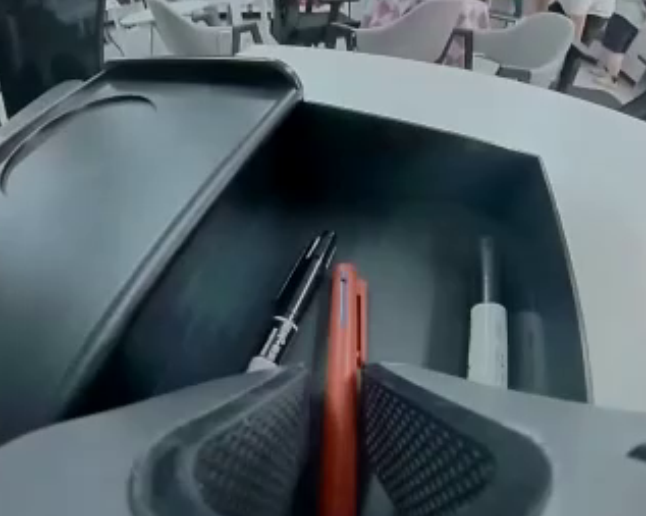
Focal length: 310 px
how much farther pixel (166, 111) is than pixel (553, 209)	2.2cm
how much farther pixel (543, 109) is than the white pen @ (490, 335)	15.4cm
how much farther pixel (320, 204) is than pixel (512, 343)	5.9cm
